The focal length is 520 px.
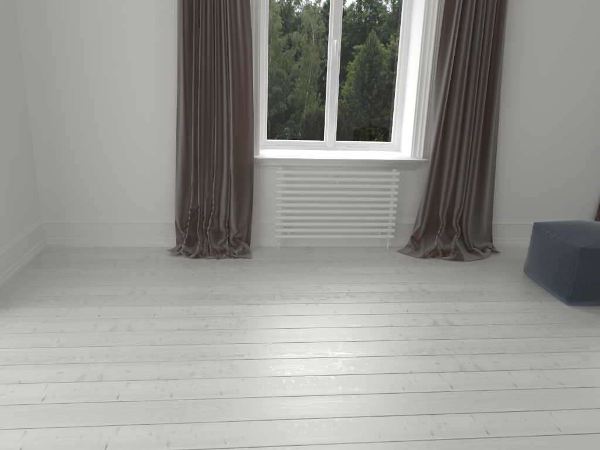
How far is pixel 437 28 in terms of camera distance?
355 cm

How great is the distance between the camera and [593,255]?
9.63 feet

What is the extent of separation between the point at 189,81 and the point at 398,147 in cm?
169

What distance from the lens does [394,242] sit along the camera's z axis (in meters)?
3.97

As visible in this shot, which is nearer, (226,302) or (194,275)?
(226,302)

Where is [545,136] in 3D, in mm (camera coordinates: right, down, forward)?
(1819, -654, 3854)

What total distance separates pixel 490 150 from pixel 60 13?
3.02 m

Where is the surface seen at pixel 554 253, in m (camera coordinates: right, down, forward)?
(1.51, 0.17, 3.09)

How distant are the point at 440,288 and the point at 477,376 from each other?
97 cm

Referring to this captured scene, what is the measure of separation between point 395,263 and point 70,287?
210 centimetres

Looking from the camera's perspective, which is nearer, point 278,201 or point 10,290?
point 10,290

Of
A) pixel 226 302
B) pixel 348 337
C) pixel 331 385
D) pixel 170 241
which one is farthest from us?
pixel 170 241

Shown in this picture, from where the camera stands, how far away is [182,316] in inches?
109

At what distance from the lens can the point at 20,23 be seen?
3.31 m

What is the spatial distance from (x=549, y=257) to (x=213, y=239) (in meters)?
2.18

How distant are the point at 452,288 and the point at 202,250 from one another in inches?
66.2

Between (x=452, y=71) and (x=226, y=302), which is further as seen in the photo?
(x=452, y=71)

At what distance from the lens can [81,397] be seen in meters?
2.07

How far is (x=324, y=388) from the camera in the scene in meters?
2.18

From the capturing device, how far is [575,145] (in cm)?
390

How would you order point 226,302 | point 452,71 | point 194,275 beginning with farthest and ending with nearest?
point 452,71 → point 194,275 → point 226,302

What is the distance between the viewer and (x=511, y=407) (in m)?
2.10

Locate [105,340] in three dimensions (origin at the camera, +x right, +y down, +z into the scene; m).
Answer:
(-0.94, 0.56, 2.50)
